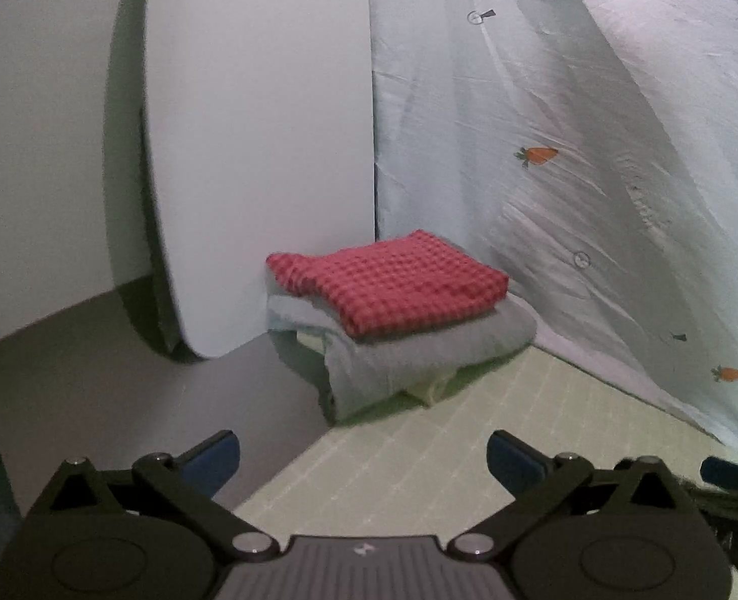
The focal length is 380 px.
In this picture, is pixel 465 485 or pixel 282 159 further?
pixel 282 159

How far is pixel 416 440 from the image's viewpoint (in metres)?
0.39

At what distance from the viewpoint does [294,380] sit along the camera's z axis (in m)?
0.45

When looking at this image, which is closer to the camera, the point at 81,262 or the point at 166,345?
the point at 81,262

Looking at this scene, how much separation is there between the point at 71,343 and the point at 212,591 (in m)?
0.46

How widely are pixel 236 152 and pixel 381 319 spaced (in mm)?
263

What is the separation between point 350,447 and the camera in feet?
1.23

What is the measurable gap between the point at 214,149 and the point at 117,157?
0.380ft

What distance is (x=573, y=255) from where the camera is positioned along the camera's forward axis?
0.53 m

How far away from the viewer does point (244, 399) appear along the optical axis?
1.352 ft

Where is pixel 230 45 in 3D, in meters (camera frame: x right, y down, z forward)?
(-0.158, -0.302, 0.342)

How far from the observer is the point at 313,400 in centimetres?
42.6

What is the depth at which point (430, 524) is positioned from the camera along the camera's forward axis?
12.06 inches

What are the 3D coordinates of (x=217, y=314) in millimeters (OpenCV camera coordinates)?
(-193, 16, 452)

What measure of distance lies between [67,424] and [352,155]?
558 millimetres

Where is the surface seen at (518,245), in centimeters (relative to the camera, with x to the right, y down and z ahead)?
(24.2, -9.2, 57.4)

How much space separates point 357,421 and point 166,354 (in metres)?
0.27

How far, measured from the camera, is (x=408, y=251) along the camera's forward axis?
551mm

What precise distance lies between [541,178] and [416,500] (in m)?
0.48

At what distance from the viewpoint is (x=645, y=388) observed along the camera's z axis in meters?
0.48

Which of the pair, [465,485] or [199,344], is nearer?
[465,485]
